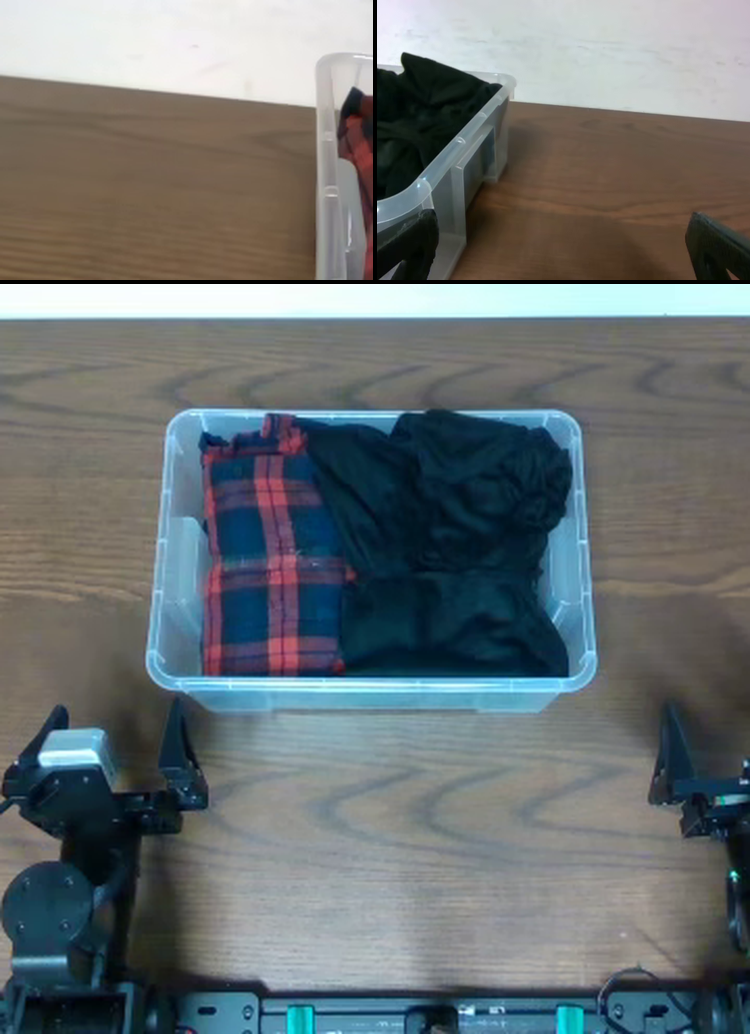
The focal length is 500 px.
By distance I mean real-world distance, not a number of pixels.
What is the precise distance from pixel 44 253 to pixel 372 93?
26.2 centimetres

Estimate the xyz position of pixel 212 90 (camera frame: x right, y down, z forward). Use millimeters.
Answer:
(34, -59, 624)

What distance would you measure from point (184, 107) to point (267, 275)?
0.29 meters

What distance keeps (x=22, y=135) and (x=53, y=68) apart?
5.80 inches

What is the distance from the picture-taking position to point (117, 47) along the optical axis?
625 millimetres

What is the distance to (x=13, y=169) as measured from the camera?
475 millimetres

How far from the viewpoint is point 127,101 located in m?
0.61

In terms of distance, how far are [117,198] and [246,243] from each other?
120 millimetres

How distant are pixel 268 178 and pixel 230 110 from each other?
6.00 inches

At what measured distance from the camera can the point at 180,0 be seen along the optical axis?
22.94 inches

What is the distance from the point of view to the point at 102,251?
37.3 centimetres

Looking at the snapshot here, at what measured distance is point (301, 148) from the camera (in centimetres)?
51.2

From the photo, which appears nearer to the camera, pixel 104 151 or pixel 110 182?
pixel 110 182

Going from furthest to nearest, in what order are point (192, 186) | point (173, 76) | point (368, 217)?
point (173, 76) > point (192, 186) > point (368, 217)

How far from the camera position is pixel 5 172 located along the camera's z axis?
1.543ft

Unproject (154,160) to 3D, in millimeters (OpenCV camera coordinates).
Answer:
(-28, 20, 489)

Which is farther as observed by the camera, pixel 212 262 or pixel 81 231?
pixel 81 231

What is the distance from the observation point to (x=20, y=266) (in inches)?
14.21

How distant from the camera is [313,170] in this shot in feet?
1.55

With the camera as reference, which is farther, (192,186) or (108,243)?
(192,186)

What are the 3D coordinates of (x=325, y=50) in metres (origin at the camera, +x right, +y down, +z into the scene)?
(0.160, -0.104, 0.571)

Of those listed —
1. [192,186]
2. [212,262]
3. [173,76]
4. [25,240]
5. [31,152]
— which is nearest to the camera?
[212,262]

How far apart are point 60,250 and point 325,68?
22.5 centimetres
